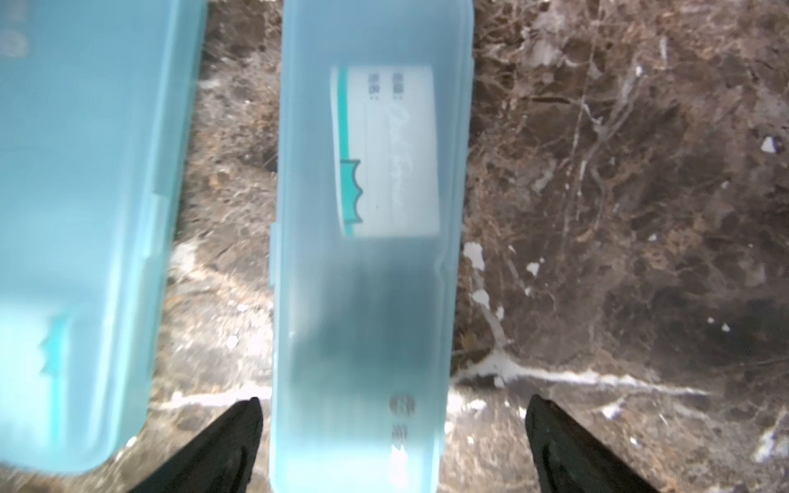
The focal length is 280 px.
### Would the gripper still be short of the light blue case located at [100, 64] after advancing 10 cm in the direction it points?
no

### The light blue case located at [100, 64] — how much sideways and how much up or down to line up (cm)? Digits only. Count right and up as positive.
[-11.2, +10.0]

